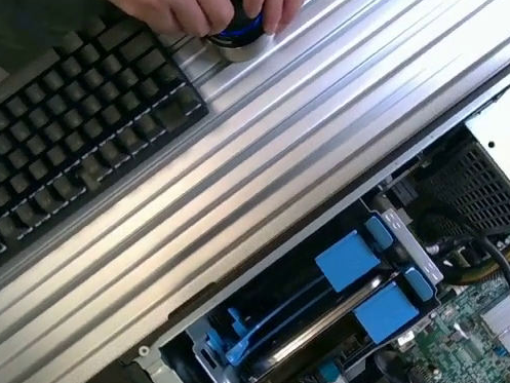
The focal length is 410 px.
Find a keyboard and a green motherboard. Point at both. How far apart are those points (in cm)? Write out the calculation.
Keyboard: pixel (110, 99), depth ≈ 33.8 cm
Green motherboard: pixel (461, 354), depth ≈ 33.4 cm
Offset in the image plane ≈ 36.4 cm
Depth offset = 33.8 − 33.4 = 0.4 cm
Total distance = √(offset in the image plane² + depth offset²) = √(36.4² + 0.4²) = 36.4 cm
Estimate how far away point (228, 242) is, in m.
0.368
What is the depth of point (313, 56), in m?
0.376
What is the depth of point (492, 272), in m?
0.261
